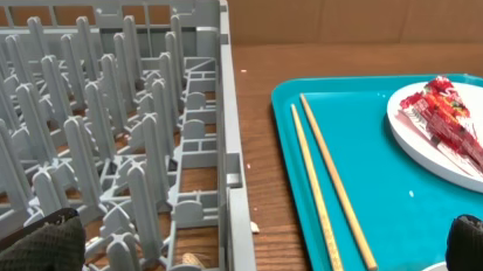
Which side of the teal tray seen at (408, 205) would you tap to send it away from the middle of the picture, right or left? left
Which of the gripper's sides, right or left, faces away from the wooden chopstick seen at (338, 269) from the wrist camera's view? left
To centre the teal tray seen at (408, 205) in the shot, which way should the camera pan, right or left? right
